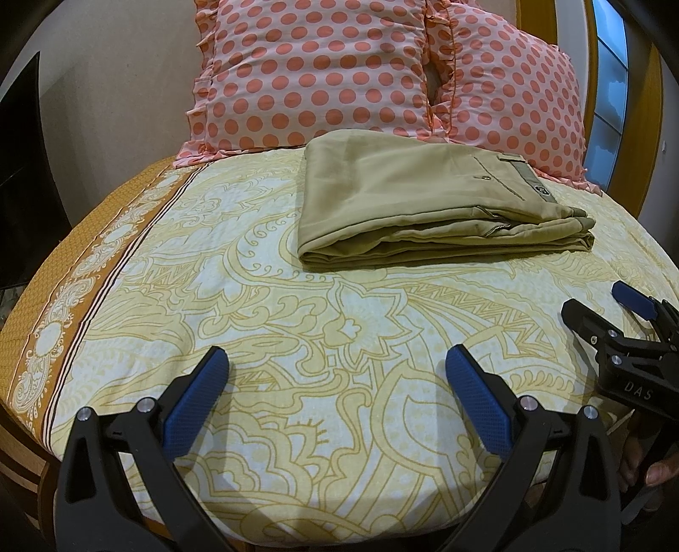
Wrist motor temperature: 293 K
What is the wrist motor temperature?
293 K

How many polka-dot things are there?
There are two polka-dot pillows.

Estimate depth: the yellow floral sheet at [297, 340]. In inches, please. Digits only.
4.7

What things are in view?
Pillows, folded khaki clothing, patterned bedsheet, grippers

Find the depth of the surface at [329, 318]. In inches, please. Digits only.
5.0

How do the surface at [436, 278] and the surface at [266, 104] compare, which is closer to the camera?
surface at [436, 278]

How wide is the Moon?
About 3,474 km across

Guess how far the surface at [313, 155] is from the lens. In inches, please. Digits only.
8.8

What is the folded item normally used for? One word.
Wearing

